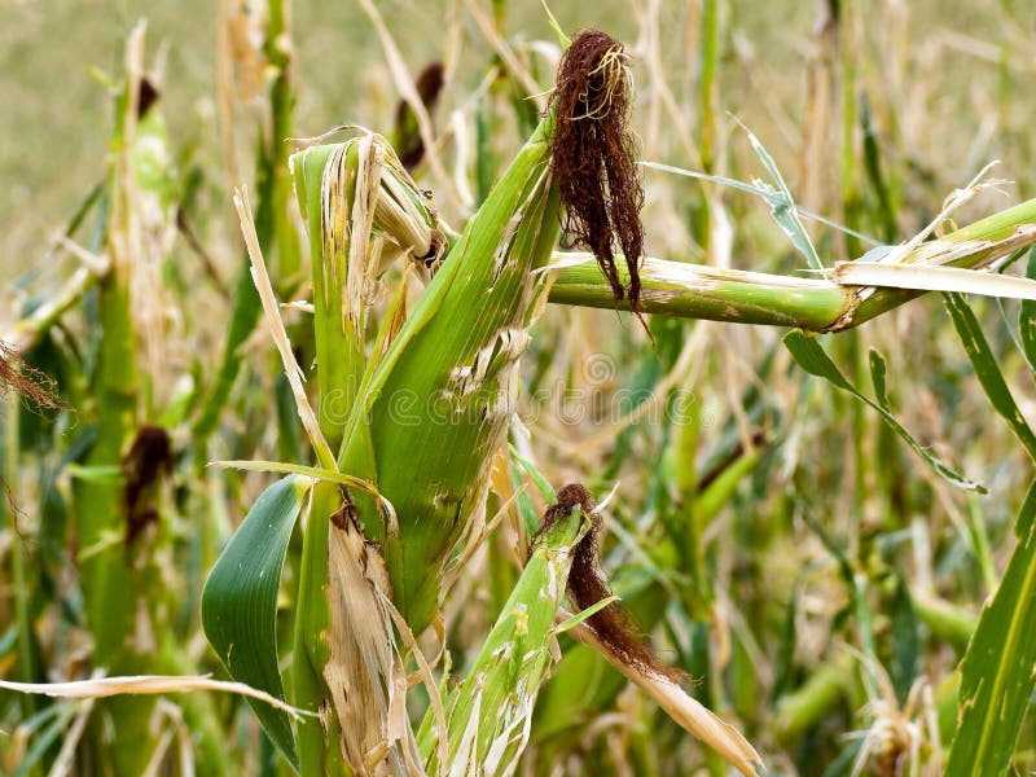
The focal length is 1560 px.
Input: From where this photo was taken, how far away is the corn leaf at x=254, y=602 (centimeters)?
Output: Depth: 65.6 cm.
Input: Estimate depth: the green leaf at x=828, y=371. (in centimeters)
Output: Approximately 71.4 cm.
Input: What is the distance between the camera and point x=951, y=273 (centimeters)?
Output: Estimated at 65.3 cm.
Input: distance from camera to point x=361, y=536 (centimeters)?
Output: Around 64.8 cm.
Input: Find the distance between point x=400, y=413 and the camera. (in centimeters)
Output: Roughly 63.9 cm.
